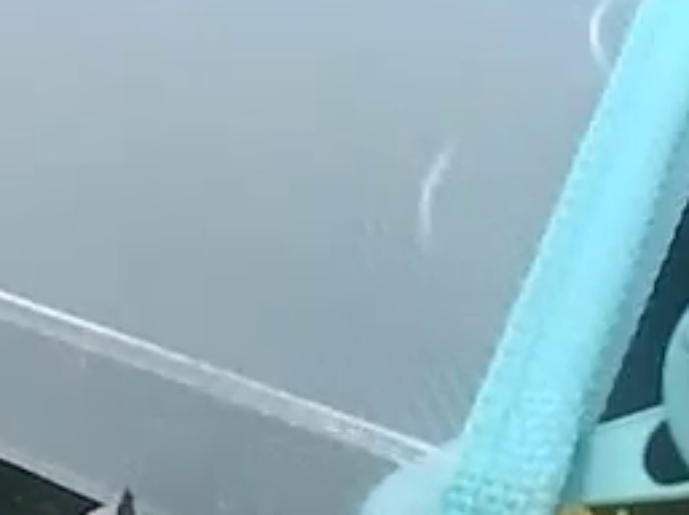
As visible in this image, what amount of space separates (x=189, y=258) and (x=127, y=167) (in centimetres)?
2.0

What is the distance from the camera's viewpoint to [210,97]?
0.653 ft

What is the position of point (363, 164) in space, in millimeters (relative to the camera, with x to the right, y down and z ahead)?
(3, -14, 192)

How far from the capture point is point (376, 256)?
184 millimetres

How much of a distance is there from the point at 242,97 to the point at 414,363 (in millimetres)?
54

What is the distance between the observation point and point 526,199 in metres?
0.185

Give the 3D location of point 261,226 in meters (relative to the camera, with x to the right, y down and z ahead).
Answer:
(-0.013, -0.005, 0.188)

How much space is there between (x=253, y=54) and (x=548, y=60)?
0.154ft

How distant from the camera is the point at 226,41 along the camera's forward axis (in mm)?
204

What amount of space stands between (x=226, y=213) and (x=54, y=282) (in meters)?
0.028

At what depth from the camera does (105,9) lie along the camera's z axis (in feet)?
0.683

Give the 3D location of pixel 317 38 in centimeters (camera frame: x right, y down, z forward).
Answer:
(-0.5, -3.5, 20.3)

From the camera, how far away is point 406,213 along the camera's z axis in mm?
187

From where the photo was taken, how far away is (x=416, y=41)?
20.1cm

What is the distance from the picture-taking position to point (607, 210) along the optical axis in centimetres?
14.5

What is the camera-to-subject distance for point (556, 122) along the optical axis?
0.624 feet

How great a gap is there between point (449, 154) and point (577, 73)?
23 millimetres

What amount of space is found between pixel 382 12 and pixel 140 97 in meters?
0.042
